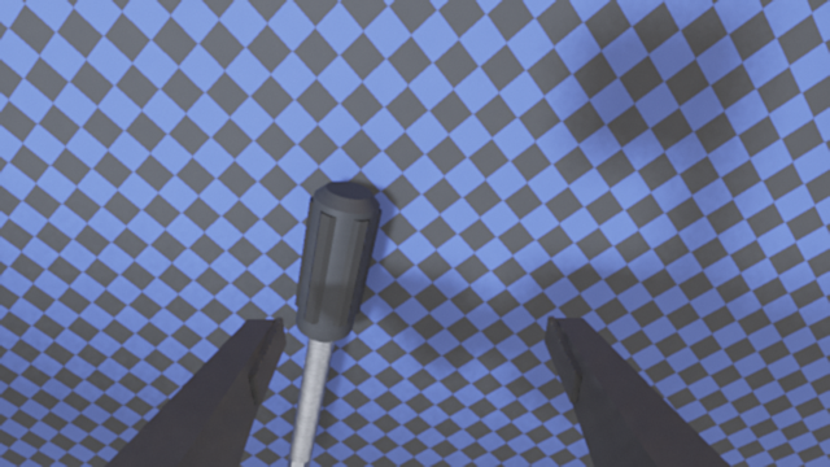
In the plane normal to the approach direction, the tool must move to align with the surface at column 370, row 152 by 1 centimeter to the left and 3 centimeters up.
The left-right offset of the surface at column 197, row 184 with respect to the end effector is 7 centimeters to the left.
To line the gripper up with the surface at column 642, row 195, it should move 7 centimeters to the right and 2 centimeters up.
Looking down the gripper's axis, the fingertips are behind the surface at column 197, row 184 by 5 centimeters.
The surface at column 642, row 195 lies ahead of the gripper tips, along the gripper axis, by 4 centimeters.
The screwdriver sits 4 centimeters from the gripper's fingertips.
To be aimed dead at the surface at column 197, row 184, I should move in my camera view up.
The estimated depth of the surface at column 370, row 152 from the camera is 13 centimeters.
